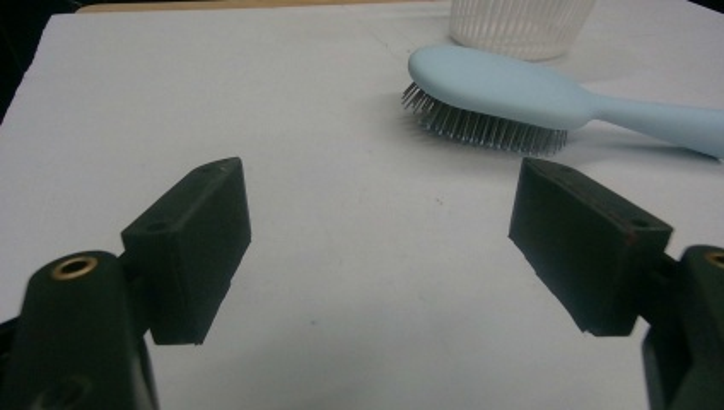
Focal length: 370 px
Could you tell me how far apart the hairbrush at pixel (513, 94) and the point at (111, 147) really are, in cm? Return JSON.
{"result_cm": 23.3}
how far apart the point at (584, 46) and the point at (458, 212)
Answer in cm. Return JSON.
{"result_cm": 32.2}
is the camera less than 20 centimetres away from the point at (180, 241)
Return JSON.
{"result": true}
